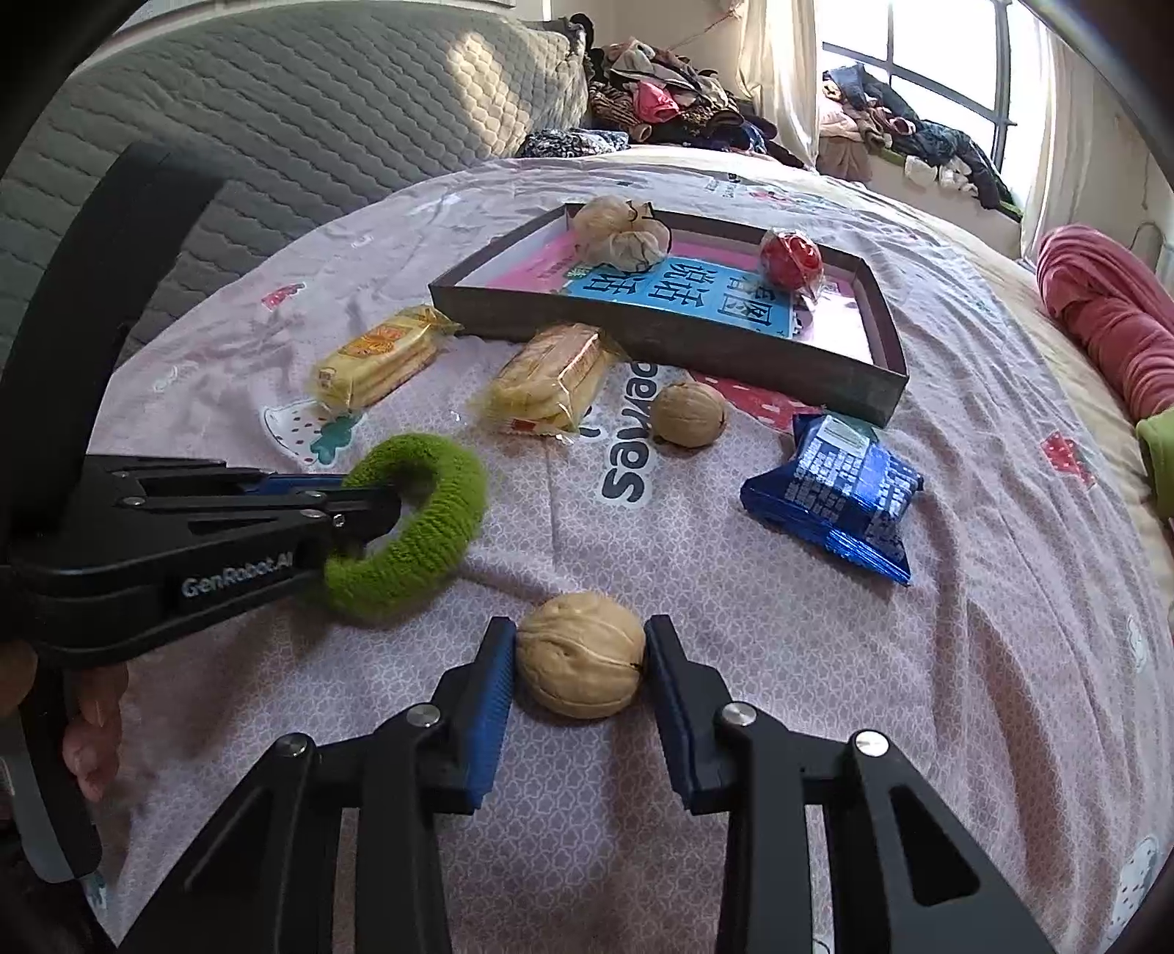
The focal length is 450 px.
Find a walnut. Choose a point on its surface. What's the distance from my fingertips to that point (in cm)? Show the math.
Where the fingertips would meet: at (586, 637), depth ≈ 12.9 cm
Walnut: at (580, 652), depth ≈ 10.4 cm
Forward = object depth - fingertip depth = 10.4 - 12.9 = -2.5 cm
Right of the fingertips ≈ -0.2 cm
Down from the fingertips ≈ -0.3 cm
Total distance = √(forward² + right² + down²) = √((-2.5)² + (-0.2)² + (-0.3)²) = 2.5 cm
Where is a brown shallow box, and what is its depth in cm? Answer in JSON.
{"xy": [660, 335], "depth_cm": 23.1}
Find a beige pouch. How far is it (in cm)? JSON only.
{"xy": [622, 233], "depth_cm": 31.4}
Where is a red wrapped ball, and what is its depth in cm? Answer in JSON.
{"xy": [791, 257], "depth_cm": 26.5}
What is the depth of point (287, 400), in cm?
22.9
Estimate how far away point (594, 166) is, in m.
0.673
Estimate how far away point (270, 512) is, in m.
0.096
